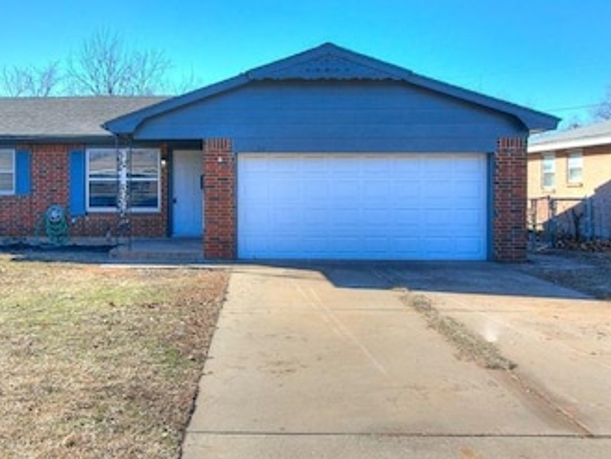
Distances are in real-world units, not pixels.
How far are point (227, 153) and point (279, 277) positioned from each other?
3338 mm

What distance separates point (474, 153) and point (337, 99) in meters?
2.93

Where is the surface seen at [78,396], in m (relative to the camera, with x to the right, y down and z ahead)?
(-1.59, 1.17, 4.51)

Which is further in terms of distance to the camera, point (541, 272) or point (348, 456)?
point (541, 272)

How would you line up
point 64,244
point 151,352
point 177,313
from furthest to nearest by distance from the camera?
point 64,244
point 177,313
point 151,352

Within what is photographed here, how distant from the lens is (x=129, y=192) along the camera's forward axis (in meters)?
16.8

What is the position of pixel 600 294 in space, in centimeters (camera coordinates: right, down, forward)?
(428, 95, 971)

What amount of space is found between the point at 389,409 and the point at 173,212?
13099 mm

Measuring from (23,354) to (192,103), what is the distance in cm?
825

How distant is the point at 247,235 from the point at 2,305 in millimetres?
5895

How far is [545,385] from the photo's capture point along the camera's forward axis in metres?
5.16

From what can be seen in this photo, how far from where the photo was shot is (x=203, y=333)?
6.78m

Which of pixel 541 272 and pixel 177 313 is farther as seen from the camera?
pixel 541 272

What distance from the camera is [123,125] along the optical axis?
1279 cm

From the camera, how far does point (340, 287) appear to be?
1002 cm

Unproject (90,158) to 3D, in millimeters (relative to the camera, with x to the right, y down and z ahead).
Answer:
(-5538, -1798, 16820)

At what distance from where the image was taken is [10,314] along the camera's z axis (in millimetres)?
7471

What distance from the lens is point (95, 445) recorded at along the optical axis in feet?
12.1

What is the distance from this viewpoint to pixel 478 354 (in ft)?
20.0

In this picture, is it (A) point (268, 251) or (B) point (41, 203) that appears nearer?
(A) point (268, 251)

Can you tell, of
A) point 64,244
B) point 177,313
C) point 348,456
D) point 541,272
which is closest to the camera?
point 348,456

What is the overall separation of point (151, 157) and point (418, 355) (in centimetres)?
1220

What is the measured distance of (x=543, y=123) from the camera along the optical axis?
13162 millimetres
